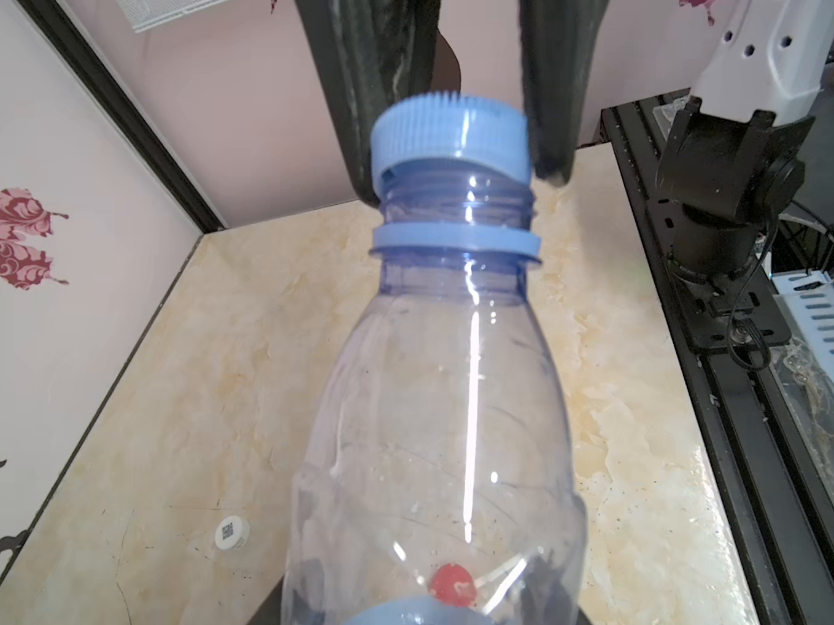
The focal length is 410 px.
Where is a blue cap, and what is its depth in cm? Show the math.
Position in the image: (438, 124)
Edges: (371, 148), (526, 134)
Apparent size = √((526 − 371)² + (148 − 134)²) = 156 px
Real size ≈ 2.7 cm
Depth = focal length × real size ÷ apparent size = 410 × 2.7 ÷ 156 = 7.1 cm
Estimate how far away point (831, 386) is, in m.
0.313
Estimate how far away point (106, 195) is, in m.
0.650
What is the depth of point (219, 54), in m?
0.607
